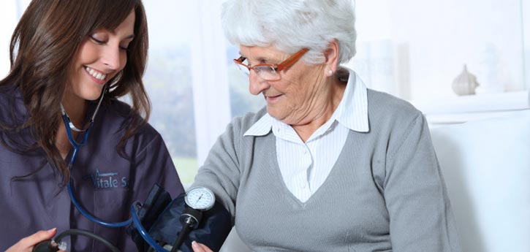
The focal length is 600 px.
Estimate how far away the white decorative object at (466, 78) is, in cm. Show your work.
Opposite edges: (465, 64), (465, 96)
Actual span ≈ 15.8 cm
Span in the image = 96 - 64 = 32 px
Depth = focal length · actual span / span in the image = 600 · 15.8 / 32 = 296.2 cm
